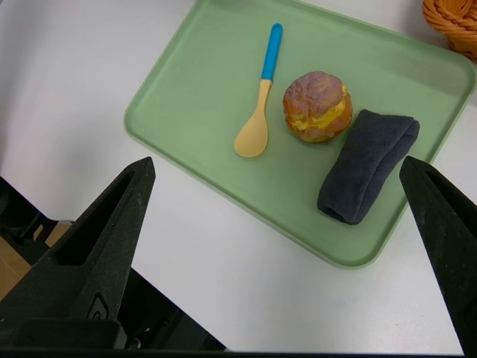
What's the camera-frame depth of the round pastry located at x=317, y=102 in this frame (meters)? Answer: 0.337 m or so.
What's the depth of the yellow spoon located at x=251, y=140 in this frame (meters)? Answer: 0.404 m or so.
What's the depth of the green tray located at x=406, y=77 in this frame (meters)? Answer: 0.373 m or so.
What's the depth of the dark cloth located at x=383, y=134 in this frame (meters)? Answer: 0.319 m or so.
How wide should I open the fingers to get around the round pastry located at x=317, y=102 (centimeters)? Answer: 7.3 cm
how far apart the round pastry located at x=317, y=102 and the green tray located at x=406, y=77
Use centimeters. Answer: It comes to 12.3 cm.
